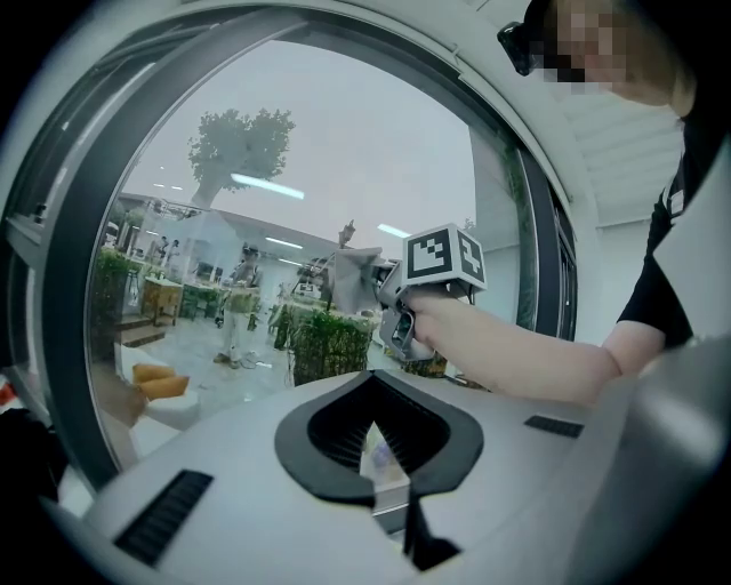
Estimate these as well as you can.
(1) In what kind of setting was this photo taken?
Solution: Indoors, beside a large window
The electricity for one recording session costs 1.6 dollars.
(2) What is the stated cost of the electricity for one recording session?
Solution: 1.6 dollars
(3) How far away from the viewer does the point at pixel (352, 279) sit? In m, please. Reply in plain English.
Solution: The camera is separated from the point at pixel (352, 279) by 0.298 meters.
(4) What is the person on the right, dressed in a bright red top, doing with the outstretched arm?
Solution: The person's top is black rather than bright red, and the outstretched hand is holding a grey device.
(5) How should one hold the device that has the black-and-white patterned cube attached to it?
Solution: By its handle, keeping the patterns uncovered
